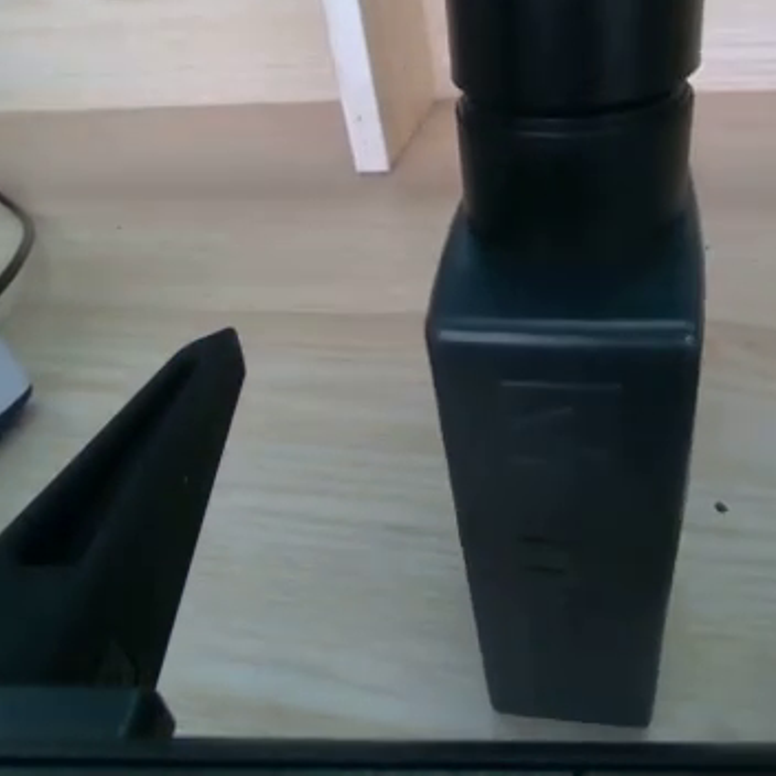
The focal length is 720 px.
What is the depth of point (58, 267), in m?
0.319
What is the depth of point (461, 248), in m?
0.095
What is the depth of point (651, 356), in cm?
8.2
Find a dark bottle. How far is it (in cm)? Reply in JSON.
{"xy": [572, 287], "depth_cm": 8.6}
